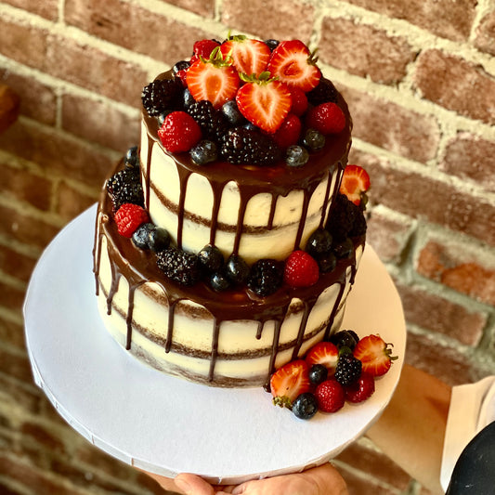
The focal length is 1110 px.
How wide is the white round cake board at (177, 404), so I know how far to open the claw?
236 mm.
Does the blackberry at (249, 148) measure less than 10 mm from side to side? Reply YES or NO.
NO.
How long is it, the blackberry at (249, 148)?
36 mm.
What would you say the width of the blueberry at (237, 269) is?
19 mm.
